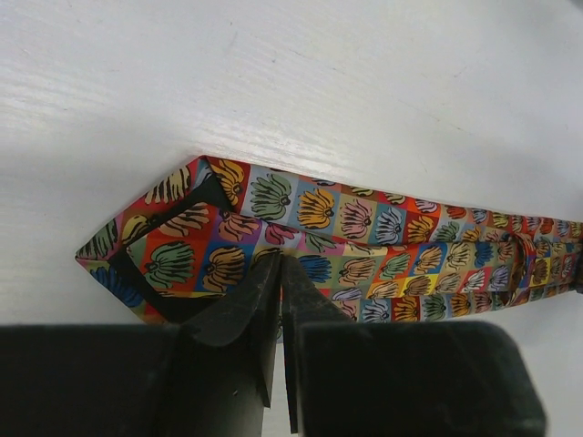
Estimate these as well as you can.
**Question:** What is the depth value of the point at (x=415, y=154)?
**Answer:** 18.4 centimetres or so.

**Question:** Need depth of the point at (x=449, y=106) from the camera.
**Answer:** Estimated at 19.0 centimetres.

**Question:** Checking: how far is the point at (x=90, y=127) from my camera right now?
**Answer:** Approximately 11.2 centimetres.

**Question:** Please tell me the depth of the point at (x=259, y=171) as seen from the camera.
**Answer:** Maybe 13.9 centimetres.

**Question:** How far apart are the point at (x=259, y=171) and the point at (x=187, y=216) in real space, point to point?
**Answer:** Around 3.3 centimetres.

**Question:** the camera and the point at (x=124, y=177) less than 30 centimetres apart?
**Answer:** Yes.

